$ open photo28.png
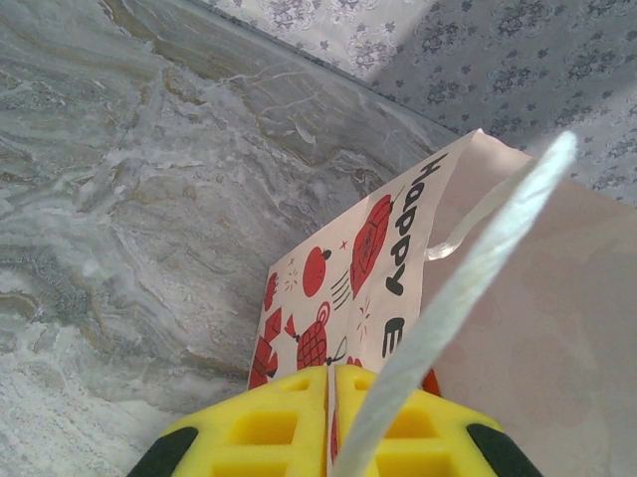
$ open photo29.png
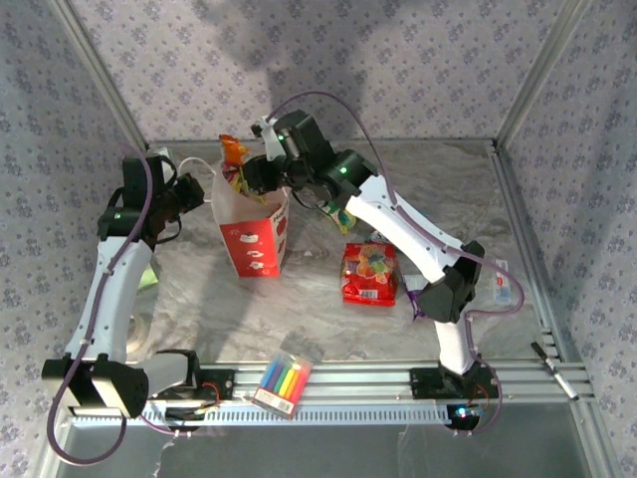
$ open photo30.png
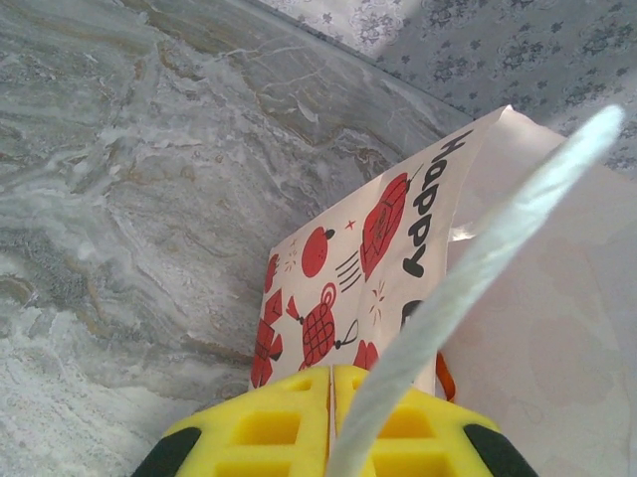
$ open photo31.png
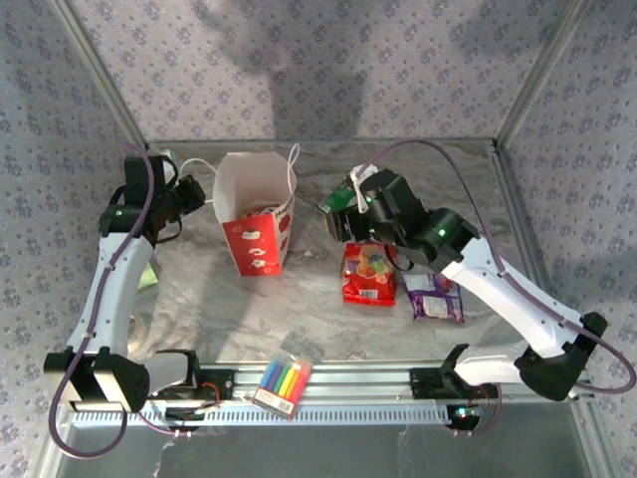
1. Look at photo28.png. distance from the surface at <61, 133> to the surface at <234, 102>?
6.7 inches.
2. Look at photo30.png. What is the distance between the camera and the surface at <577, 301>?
9.2 inches.
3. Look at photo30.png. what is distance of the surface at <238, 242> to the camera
14.4 inches.
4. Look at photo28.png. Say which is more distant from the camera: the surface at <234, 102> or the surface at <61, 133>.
The surface at <234, 102>.
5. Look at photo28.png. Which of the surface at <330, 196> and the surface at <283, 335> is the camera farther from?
The surface at <330, 196>.
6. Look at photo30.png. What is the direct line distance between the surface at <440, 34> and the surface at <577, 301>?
14.7 inches.
